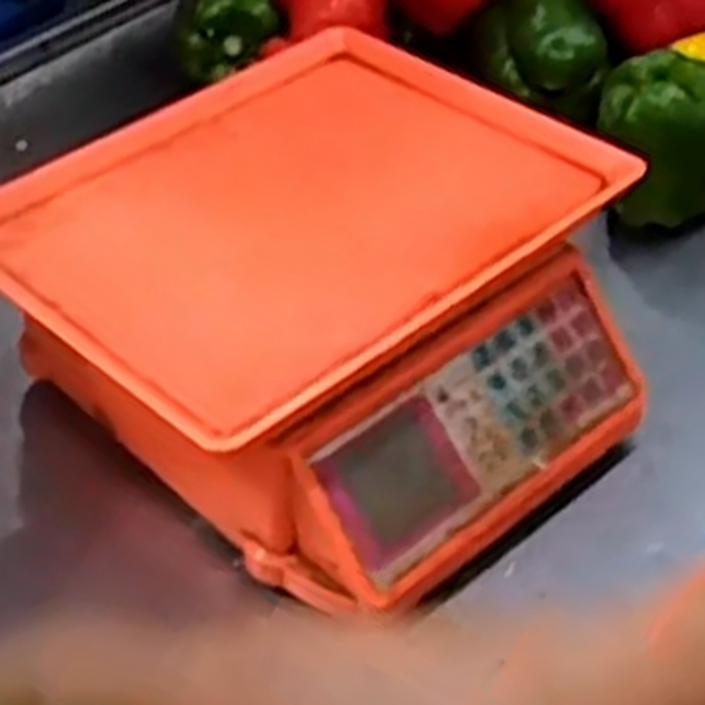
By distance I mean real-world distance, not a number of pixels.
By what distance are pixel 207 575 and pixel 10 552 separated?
0.104 metres

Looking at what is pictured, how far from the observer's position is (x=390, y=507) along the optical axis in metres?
0.606

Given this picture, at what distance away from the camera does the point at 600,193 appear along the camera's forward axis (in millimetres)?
680

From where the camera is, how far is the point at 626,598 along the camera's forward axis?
25.34 inches

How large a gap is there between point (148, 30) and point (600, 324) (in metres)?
0.505

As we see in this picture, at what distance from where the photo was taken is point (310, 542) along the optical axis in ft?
1.987

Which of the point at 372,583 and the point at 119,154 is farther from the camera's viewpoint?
the point at 119,154

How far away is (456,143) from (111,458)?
25.9cm

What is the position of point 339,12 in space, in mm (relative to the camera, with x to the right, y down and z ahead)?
(-9, -241, 917)

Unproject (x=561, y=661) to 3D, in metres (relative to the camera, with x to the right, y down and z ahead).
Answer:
(0.043, 0.063, 0.273)

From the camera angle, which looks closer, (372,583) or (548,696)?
(548,696)

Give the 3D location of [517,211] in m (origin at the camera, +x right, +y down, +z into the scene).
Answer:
(0.087, -0.074, 0.686)

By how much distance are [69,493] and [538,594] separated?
9.77 inches

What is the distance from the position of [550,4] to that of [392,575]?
45.2cm

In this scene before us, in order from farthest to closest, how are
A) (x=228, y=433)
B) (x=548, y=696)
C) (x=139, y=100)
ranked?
(x=139, y=100) > (x=228, y=433) > (x=548, y=696)

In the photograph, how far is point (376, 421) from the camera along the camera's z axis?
0.611m

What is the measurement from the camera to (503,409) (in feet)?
2.132

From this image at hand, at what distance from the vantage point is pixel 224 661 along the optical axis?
10.81 inches

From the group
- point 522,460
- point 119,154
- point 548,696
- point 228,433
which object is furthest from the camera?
point 119,154

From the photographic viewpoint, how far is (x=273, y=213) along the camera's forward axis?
705 millimetres

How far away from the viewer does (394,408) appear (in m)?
0.617

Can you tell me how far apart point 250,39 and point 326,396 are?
1.480 ft
